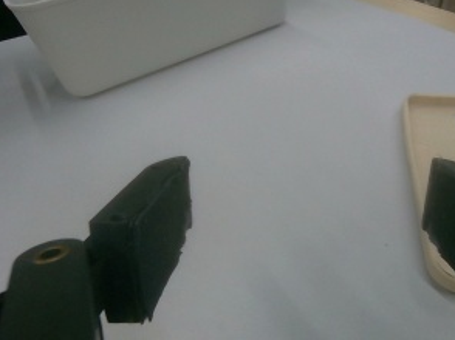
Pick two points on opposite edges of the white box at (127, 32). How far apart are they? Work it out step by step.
True size: about 22.1 cm
Edges: (27, 32), (256, 32)
Size in pixels = 256 - 27 = 229 px
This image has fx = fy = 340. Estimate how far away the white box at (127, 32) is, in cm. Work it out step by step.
Distance = focal length * true size / size in pixels = 340 * 22.1 / 229 = 32.8 cm
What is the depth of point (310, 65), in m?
0.346
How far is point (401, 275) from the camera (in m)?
0.185
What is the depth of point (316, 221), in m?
0.213
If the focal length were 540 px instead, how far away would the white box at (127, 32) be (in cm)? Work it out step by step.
Distance = focal length * true size / size in pixels = 540 * 22.1 / 229 = 52.1 cm
